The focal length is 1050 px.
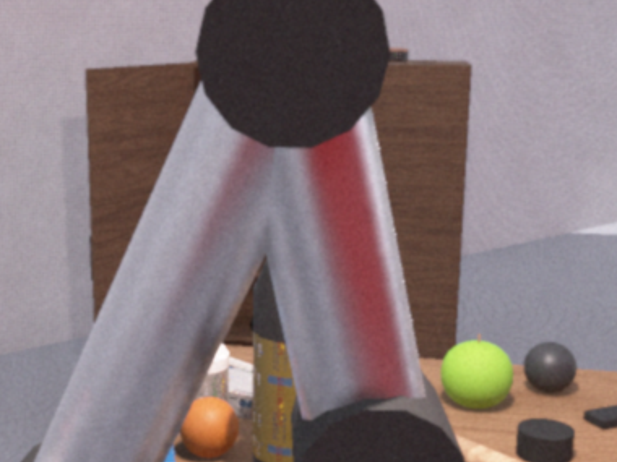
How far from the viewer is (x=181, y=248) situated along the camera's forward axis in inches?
19.56

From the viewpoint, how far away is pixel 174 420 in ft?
1.748

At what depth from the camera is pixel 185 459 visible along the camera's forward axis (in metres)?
0.980

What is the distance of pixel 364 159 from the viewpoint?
0.492m

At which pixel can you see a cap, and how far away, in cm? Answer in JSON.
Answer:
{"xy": [544, 441], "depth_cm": 98.4}

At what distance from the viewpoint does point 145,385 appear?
0.514 metres

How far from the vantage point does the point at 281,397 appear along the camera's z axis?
864mm

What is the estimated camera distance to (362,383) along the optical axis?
0.506 metres

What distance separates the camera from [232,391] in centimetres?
108.2

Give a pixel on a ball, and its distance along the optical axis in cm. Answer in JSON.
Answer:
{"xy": [549, 367], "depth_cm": 114.8}
